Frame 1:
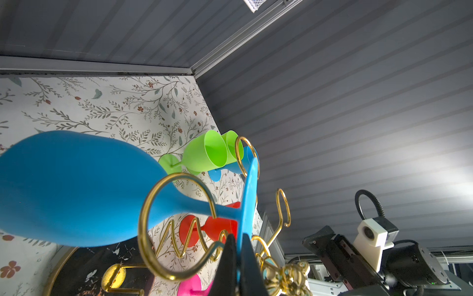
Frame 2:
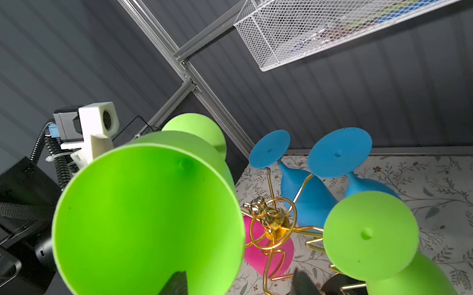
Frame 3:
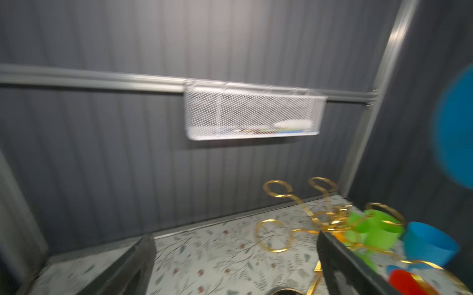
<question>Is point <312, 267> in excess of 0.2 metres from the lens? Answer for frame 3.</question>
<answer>yes</answer>
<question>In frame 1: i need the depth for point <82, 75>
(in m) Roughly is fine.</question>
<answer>Estimated at 0.35 metres.</answer>
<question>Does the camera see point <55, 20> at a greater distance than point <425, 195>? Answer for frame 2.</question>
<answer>yes</answer>
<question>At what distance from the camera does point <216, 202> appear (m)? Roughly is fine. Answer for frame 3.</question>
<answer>Approximately 0.64 metres.</answer>
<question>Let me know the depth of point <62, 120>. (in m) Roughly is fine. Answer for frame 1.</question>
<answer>It's roughly 0.29 metres from the lens.</answer>
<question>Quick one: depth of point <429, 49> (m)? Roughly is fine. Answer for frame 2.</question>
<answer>Maybe 0.43 metres.</answer>
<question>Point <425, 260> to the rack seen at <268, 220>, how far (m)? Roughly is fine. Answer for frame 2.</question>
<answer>Roughly 0.16 metres in a straight line.</answer>
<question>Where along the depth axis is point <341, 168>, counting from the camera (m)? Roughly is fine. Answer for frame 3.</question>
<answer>Roughly 0.84 metres from the viewpoint.</answer>
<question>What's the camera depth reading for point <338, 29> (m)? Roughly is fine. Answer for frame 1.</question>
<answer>It's about 0.53 metres away.</answer>
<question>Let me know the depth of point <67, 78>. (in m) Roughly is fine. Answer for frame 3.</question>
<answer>The camera is 0.35 metres from point <67, 78>.</answer>
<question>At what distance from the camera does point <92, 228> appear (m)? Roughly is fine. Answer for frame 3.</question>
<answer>That's 0.51 metres.</answer>
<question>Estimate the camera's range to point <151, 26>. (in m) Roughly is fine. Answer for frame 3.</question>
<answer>0.39 metres.</answer>
